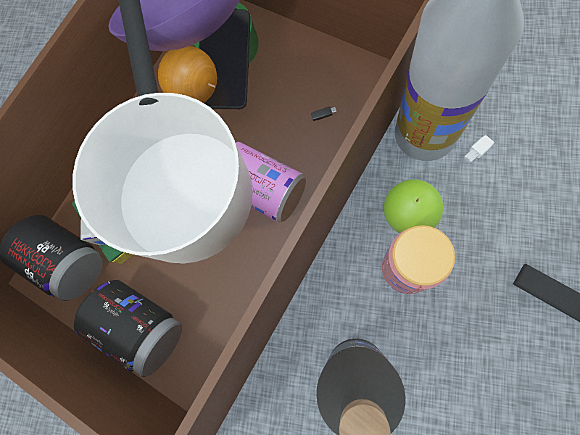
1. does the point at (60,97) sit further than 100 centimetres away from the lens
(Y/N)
N
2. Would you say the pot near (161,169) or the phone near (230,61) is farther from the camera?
phone
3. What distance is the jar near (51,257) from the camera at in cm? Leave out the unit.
53.9
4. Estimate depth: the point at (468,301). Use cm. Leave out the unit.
53.6
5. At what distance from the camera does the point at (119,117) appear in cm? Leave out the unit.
44.3
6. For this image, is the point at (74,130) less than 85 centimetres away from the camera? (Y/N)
Y
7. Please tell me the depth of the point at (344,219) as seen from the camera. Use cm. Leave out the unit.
58.3
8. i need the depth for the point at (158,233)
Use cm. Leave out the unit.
49.3
